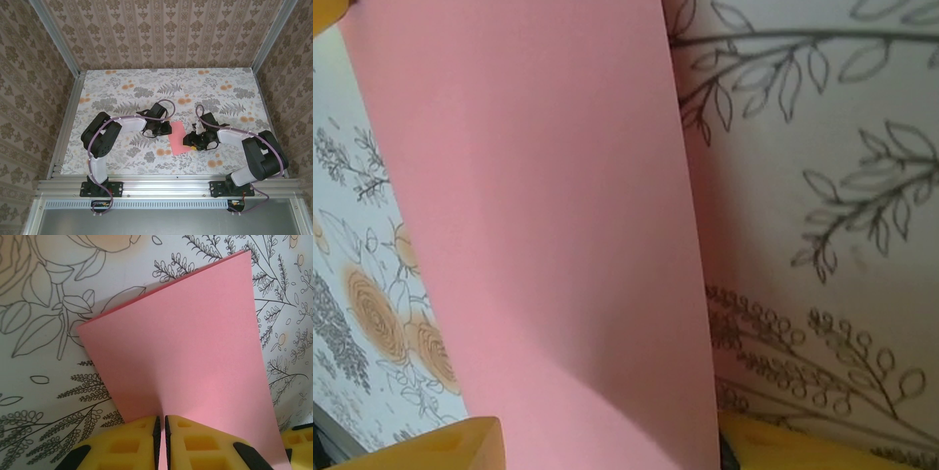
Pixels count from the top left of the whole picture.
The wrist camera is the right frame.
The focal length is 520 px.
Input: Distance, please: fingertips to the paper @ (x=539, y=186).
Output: Approximately 4.8 centimetres.
